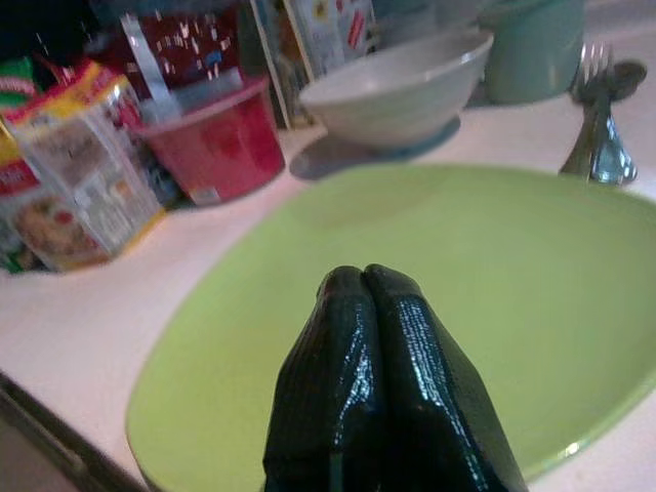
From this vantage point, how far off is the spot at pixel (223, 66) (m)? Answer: 0.440
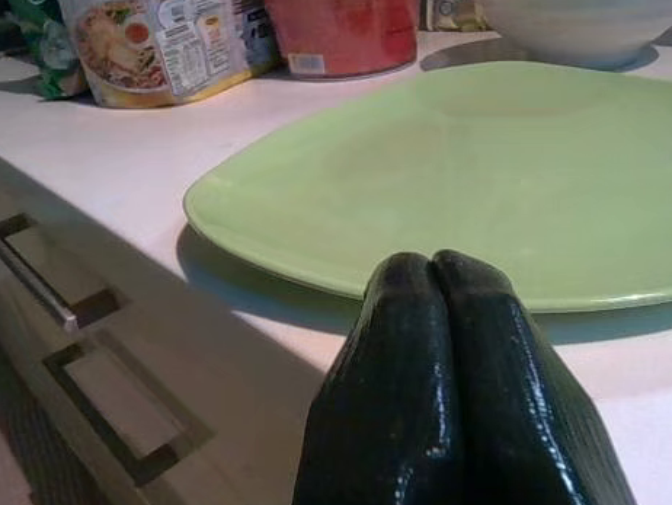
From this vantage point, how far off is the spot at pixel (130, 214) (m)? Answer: 0.252
